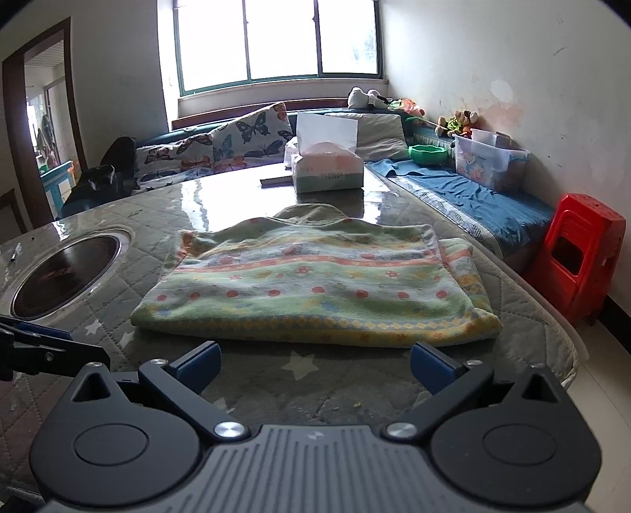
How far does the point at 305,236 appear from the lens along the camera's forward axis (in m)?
0.31

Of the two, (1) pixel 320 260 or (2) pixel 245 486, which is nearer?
(2) pixel 245 486

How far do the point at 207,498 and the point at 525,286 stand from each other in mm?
329

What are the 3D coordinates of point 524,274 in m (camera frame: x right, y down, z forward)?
(1.003, 0.002, 1.143)

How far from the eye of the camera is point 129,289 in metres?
0.29

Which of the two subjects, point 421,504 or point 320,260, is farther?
point 320,260

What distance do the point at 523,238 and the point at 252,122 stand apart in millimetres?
1767

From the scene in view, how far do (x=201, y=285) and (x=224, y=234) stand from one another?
0.343ft

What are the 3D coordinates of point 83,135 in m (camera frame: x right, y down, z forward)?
(-1.862, -1.102, 1.584)

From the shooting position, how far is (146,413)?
5.5cm

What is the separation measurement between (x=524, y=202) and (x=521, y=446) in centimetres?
163.5

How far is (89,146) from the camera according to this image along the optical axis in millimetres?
1652

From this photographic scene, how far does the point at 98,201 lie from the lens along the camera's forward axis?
1322mm

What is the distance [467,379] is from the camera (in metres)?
0.07

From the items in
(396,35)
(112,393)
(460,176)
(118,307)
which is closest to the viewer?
(112,393)

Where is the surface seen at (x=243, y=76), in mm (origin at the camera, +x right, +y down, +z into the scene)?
(-710, -1932, 2330)

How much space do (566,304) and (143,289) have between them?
1.38m

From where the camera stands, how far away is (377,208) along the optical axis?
0.42m

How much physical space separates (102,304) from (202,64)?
2.92 meters

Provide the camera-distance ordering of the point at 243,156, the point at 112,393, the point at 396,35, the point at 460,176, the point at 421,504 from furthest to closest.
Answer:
1. the point at 396,35
2. the point at 243,156
3. the point at 460,176
4. the point at 112,393
5. the point at 421,504

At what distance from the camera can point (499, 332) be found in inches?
7.71

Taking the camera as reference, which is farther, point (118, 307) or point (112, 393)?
point (118, 307)

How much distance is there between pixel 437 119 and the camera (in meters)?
2.01
